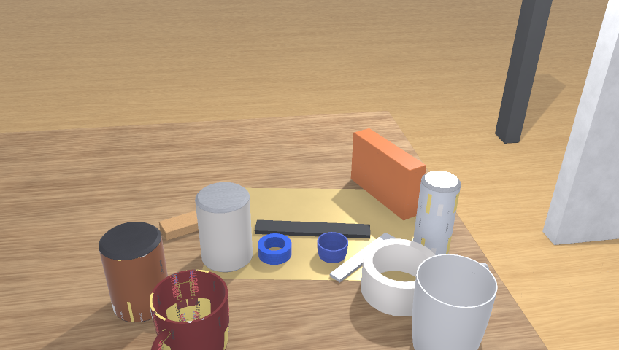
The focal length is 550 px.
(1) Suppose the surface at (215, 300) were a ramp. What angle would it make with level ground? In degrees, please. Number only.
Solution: 87
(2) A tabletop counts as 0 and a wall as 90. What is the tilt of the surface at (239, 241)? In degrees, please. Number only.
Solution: 90
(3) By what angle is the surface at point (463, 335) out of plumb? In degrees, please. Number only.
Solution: 2
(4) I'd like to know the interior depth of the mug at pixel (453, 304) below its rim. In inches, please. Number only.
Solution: 3.9
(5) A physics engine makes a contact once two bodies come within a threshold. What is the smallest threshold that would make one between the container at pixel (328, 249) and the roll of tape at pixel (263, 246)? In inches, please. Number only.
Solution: 1.5
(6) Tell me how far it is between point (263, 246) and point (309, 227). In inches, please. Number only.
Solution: 3.7
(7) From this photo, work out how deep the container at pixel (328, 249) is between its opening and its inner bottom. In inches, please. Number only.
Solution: 0.9
